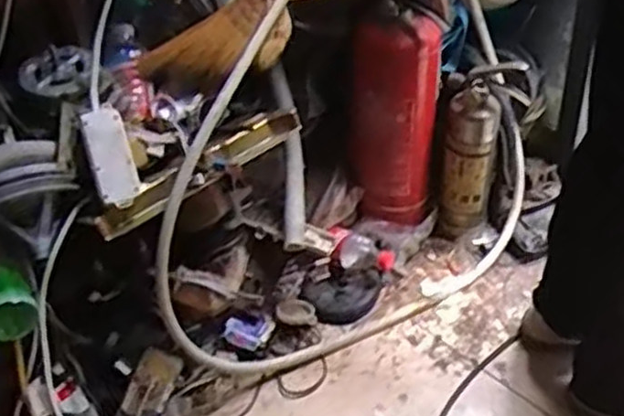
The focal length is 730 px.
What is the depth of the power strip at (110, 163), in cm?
98.3
